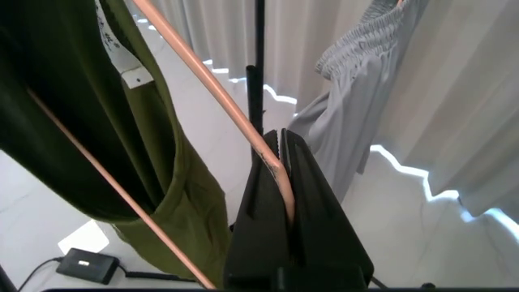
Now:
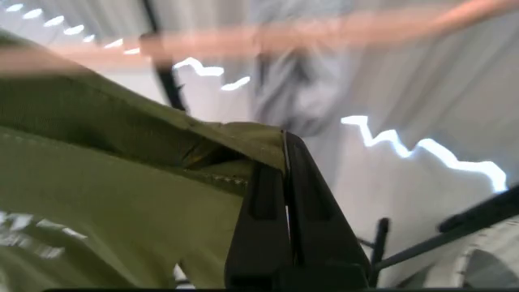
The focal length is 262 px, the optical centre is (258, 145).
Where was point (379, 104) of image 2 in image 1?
[447, 163]
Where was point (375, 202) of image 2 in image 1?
[424, 261]
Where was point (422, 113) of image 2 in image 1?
[494, 182]
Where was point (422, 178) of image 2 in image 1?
[484, 251]
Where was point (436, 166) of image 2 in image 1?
[503, 243]
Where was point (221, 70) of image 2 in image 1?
[295, 100]
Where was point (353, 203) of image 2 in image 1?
[399, 256]
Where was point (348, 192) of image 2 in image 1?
[396, 243]
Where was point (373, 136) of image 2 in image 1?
[433, 193]
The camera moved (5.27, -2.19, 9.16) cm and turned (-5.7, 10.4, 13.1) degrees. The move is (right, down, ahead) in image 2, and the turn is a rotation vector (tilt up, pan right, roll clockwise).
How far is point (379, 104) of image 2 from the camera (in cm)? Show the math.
In image 1: (447, 163)
Lens distortion: small
Without the rotation = (447, 163) rotated by (5.7, -10.4, -13.1) degrees = (380, 103)
Parallax in x = 380 - 379 = 1 px, too small to triangulate
Estimated depth ~ 112.8 cm
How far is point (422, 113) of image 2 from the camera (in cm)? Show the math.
In image 1: (494, 182)
Lens distortion: small
Without the rotation = (494, 182) rotated by (5.7, -10.4, -13.1) degrees = (419, 110)
Parallax in x = 419 - 422 = -3 px, too small to triangulate
Estimated depth ~ 106.8 cm
